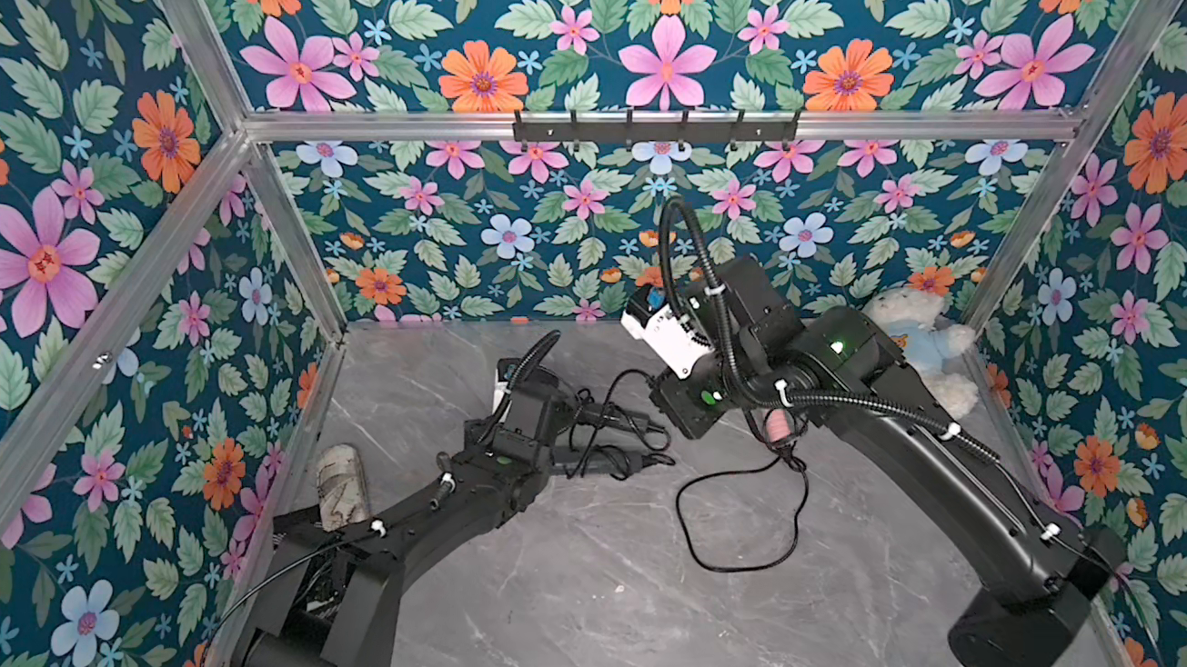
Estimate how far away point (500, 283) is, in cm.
119.5
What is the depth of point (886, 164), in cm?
102.3
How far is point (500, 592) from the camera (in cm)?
91.4
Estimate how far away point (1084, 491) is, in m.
0.989
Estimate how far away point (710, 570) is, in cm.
92.2
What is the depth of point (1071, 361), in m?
1.011
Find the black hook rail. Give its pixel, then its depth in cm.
(574, 132), 93.4 cm
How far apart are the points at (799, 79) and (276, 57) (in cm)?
70.3
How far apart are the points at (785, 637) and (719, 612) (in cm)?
8.9
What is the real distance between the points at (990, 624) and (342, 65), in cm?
96.6
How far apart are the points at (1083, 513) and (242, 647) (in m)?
1.086
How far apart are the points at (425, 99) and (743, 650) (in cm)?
86.3
